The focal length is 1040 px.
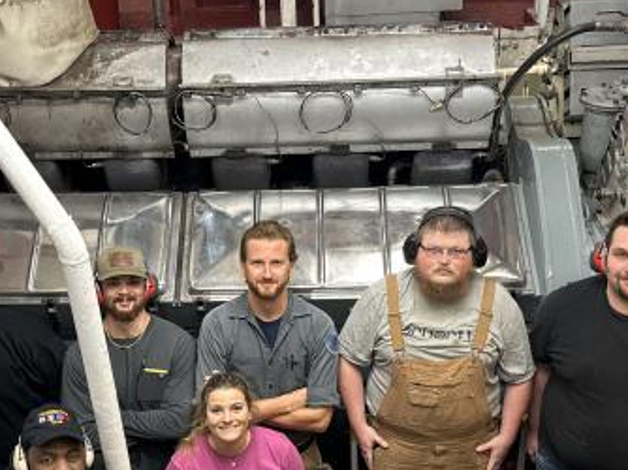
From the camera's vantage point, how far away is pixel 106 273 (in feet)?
11.9

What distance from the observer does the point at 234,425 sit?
3.29 meters

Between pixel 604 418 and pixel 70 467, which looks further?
pixel 604 418

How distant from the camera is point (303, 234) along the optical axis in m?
4.59

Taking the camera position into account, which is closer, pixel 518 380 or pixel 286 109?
pixel 518 380

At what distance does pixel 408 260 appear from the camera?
12.8ft

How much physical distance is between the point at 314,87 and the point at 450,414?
5.67 feet

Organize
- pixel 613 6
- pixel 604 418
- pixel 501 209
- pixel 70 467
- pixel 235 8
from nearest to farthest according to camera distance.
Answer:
1. pixel 70 467
2. pixel 604 418
3. pixel 501 209
4. pixel 613 6
5. pixel 235 8

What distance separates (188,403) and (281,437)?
0.41 meters

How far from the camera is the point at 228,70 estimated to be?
15.8ft

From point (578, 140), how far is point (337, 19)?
1.83 m

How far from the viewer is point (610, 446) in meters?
3.53

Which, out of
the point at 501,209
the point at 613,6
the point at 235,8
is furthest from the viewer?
the point at 235,8

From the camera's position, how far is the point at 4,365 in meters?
3.73

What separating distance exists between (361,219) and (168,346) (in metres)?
1.26

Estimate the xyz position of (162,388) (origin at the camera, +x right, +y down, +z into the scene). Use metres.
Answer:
(-0.55, 0.56, 3.73)

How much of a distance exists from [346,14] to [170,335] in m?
3.10

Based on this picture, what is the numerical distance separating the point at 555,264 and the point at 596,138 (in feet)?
2.71

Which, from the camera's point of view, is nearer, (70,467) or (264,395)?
(70,467)

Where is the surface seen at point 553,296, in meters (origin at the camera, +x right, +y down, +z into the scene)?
(0.85, 0.22, 3.70)

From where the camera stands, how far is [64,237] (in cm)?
235

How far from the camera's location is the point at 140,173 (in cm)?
498

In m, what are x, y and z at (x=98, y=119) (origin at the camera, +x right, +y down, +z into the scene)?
(-0.99, -0.53, 4.82)
